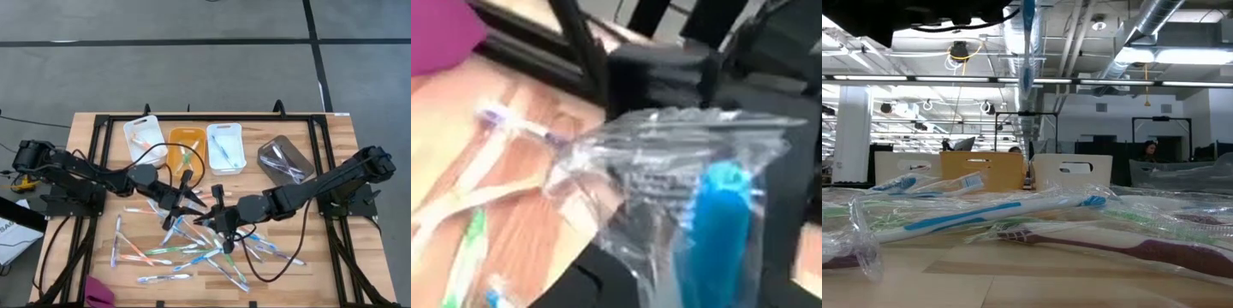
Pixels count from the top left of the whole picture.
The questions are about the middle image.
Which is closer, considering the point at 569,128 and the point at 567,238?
the point at 567,238

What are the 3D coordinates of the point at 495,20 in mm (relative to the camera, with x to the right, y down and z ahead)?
(-131, -144, 565)

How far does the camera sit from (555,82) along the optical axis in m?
0.544

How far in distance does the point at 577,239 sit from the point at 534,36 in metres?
0.251

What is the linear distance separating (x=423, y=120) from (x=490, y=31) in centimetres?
14.7

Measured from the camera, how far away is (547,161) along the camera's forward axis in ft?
1.525

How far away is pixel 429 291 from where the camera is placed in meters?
0.343

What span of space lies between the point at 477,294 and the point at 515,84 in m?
0.237

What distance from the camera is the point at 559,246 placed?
0.407 meters

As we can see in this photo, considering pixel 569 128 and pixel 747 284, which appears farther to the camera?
pixel 569 128

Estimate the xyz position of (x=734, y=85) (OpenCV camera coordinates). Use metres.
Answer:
(0.034, -0.020, 0.154)

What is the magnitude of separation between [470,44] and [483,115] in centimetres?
8.1

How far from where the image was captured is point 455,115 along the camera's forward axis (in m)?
0.463

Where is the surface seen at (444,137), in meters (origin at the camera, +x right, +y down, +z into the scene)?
(-0.144, -0.015, 0.440)

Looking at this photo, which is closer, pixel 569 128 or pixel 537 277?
pixel 537 277

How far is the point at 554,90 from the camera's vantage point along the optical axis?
0.542 metres

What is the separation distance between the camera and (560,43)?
0.566 meters

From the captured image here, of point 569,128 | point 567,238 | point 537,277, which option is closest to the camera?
point 537,277

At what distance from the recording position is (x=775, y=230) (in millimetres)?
122

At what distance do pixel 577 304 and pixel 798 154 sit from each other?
0.087 metres

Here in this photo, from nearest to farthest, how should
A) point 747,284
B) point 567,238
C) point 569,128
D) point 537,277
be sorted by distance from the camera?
point 747,284 → point 537,277 → point 567,238 → point 569,128

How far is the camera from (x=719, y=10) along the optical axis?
34.79 inches

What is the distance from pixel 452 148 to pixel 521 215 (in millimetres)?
83
